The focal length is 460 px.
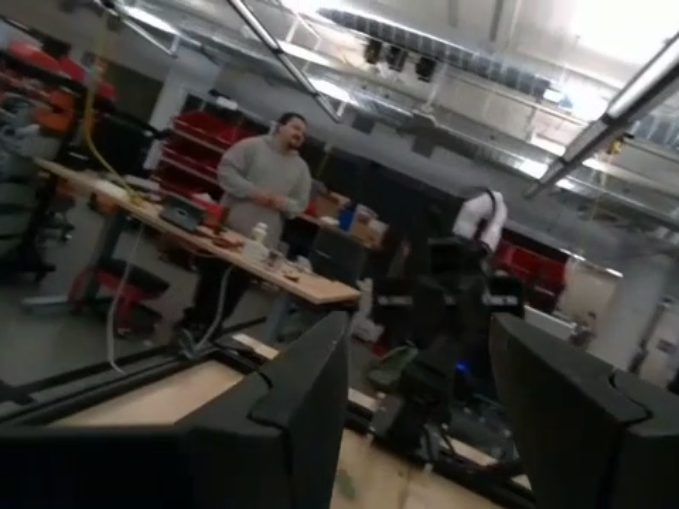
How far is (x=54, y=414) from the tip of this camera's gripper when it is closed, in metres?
0.559

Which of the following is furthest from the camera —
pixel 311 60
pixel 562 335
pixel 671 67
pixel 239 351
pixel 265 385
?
pixel 311 60

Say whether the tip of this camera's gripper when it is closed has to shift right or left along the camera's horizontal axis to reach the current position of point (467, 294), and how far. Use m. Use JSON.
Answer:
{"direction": "right", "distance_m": 0.131}

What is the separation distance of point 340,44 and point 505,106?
1780 millimetres

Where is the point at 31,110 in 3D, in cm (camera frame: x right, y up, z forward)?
(-169.6, 79.6, 268.7)

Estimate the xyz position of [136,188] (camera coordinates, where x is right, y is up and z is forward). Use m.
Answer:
(-1.189, 0.388, 2.815)

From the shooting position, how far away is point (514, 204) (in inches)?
189.54

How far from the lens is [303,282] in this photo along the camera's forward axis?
238.5 centimetres

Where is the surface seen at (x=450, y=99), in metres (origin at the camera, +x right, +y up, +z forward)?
(1.094, 1.520, 4.417)

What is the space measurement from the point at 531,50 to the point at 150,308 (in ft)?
11.579

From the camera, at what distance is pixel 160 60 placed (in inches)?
202.41

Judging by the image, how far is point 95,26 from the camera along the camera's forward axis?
4675 mm

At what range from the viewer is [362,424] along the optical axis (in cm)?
79.8

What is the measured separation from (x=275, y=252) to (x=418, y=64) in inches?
114.65

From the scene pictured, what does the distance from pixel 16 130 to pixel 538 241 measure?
4.385 meters

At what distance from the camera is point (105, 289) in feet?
10.073

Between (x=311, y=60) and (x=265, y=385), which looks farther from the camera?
(x=311, y=60)

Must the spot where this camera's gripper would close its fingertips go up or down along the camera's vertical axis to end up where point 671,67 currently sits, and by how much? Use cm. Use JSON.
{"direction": "up", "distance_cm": 88.8}

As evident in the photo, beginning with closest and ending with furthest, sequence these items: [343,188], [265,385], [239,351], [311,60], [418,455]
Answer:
[265,385], [418,455], [239,351], [311,60], [343,188]

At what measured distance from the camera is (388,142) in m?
5.113

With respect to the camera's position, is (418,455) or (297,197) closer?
(418,455)

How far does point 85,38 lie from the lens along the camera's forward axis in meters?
4.641

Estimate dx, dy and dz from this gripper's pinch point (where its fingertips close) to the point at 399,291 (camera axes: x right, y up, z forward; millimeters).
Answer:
(57, -28, 472)

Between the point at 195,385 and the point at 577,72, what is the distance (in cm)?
395.4

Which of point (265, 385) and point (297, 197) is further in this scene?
point (297, 197)

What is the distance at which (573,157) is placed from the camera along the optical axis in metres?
3.564

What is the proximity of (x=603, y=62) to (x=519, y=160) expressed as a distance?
5.036 ft
